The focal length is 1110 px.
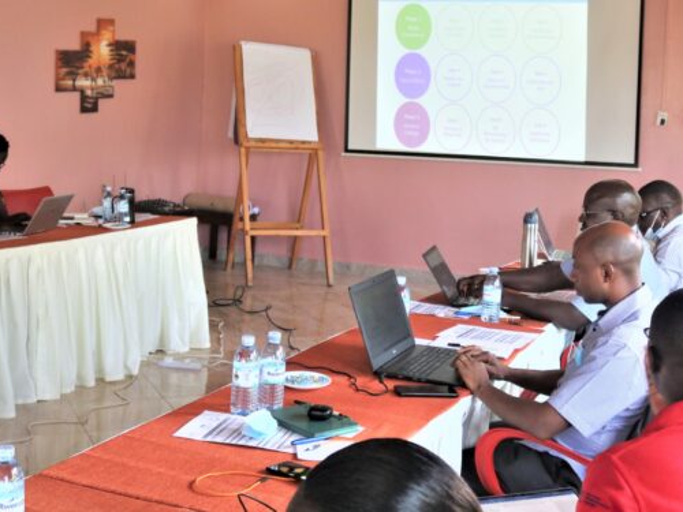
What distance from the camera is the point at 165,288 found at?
641cm

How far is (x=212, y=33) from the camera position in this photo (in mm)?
9869

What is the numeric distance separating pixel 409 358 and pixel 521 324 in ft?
2.81

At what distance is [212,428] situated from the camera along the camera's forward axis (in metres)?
2.70

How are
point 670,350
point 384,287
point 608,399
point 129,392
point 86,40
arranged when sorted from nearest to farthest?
point 670,350 < point 608,399 < point 384,287 < point 129,392 < point 86,40

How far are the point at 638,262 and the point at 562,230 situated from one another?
546 cm

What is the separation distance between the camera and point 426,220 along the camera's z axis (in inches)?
363

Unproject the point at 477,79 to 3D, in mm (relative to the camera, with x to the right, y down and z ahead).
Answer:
(1073, -1391, 8756)

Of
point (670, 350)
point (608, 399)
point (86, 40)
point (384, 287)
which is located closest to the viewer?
point (670, 350)

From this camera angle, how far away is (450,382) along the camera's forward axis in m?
3.26

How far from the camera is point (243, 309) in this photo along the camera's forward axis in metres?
7.95

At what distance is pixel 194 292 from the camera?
663 centimetres

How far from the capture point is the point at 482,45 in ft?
28.5

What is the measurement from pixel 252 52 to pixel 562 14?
2518 millimetres

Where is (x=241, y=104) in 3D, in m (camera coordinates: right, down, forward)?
(-0.81, -1.23, 8.98)

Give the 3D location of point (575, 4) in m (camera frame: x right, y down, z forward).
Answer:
(1.76, -1.89, 8.35)

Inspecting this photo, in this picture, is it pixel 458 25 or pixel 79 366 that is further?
pixel 458 25

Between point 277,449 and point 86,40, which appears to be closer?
point 277,449

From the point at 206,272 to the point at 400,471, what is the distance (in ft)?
27.2

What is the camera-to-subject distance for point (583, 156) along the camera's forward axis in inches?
333

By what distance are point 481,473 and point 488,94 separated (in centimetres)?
588

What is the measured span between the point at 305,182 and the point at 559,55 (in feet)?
7.97

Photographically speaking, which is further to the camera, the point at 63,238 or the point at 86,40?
the point at 86,40
